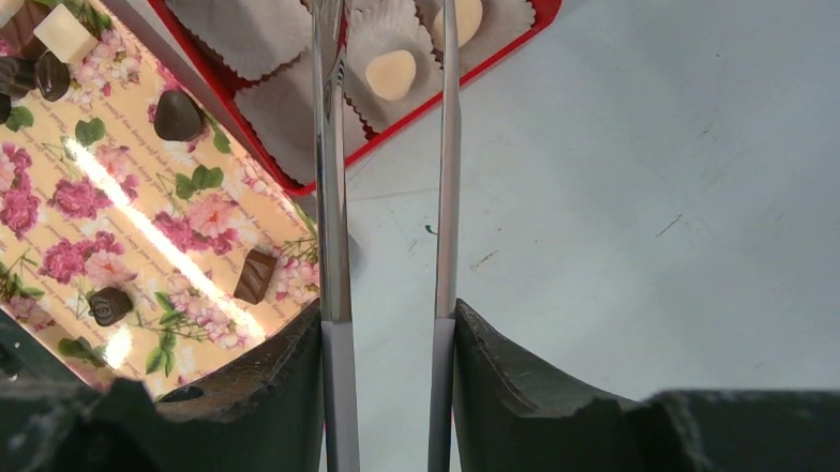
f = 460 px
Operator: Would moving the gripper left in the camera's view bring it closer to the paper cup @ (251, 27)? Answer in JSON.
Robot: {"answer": "yes"}
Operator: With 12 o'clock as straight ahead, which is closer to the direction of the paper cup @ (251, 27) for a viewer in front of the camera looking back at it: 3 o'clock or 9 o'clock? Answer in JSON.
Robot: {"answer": "3 o'clock"}
